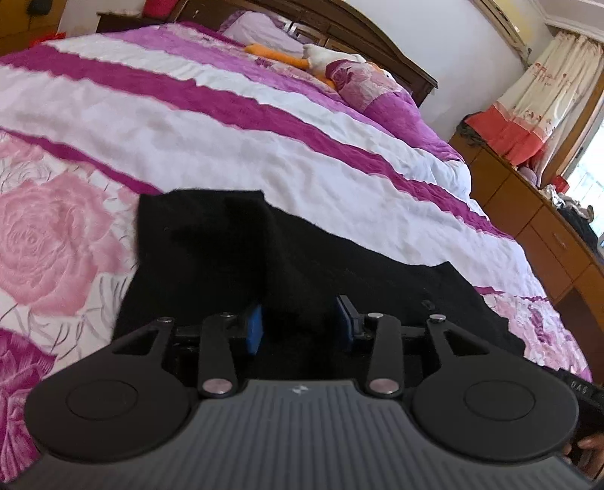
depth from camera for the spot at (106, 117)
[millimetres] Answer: The spot at (106, 117) sits about 238 mm away.
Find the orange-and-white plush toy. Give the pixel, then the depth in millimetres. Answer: (302, 56), 1381 mm
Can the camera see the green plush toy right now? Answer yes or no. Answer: No
